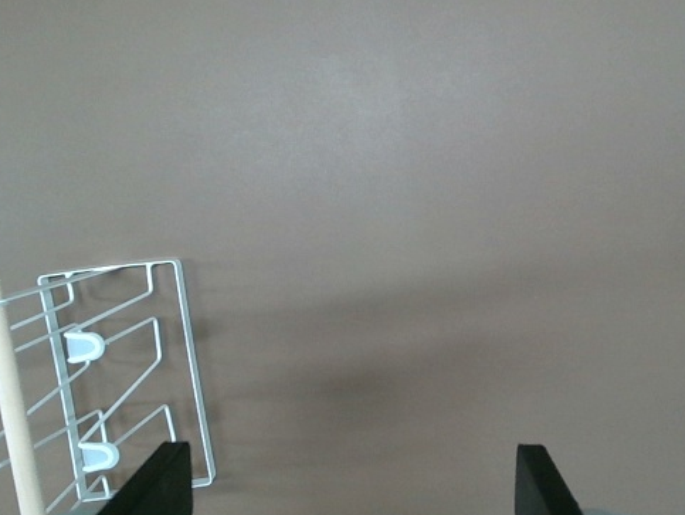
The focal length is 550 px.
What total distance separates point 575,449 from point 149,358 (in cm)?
43.2

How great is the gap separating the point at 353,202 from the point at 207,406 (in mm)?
248

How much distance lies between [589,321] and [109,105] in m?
0.50

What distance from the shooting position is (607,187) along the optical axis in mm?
500

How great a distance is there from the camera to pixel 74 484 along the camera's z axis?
56.1 centimetres

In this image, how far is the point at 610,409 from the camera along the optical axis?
52.9cm

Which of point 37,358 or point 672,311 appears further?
point 37,358

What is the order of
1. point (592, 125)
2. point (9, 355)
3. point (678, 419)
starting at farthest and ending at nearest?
point (678, 419)
point (592, 125)
point (9, 355)

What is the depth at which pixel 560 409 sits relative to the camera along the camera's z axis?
1.747 ft

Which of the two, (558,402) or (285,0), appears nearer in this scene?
(285,0)

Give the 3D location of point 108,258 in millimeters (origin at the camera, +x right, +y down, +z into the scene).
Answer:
(-221, 1, 543)

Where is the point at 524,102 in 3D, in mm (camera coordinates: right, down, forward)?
(169, -144, 494)

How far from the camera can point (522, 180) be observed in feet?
1.65

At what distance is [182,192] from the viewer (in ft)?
1.73

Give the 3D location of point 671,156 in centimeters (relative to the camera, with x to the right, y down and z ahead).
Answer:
(31.2, -9.5, 49.1)

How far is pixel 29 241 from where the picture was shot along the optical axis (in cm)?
54.5

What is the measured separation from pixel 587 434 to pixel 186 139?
19.11 inches

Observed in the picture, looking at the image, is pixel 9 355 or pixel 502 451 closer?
pixel 9 355

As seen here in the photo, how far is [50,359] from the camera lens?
55.5cm

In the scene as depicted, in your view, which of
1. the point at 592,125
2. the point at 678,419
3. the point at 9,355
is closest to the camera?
the point at 9,355

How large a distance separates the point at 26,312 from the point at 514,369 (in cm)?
47.5

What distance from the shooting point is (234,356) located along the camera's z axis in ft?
1.80

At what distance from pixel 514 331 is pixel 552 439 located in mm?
120
